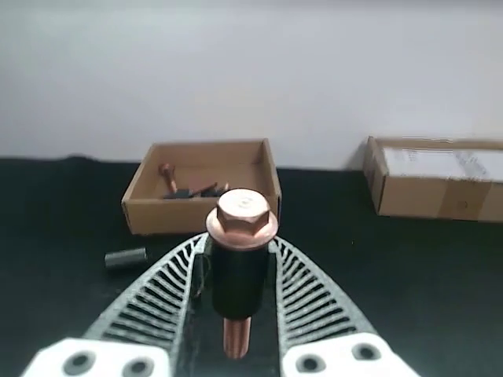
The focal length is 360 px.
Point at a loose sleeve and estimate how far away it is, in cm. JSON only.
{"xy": [126, 256], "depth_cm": 32.9}
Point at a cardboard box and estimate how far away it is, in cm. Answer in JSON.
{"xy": [143, 210], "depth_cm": 35.8}
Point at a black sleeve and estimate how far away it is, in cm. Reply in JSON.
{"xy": [237, 278], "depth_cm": 11.8}
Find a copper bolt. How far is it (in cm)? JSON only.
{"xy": [242, 214], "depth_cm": 11.1}
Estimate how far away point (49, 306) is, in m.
0.311
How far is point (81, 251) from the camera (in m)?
0.373
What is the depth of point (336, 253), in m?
0.346
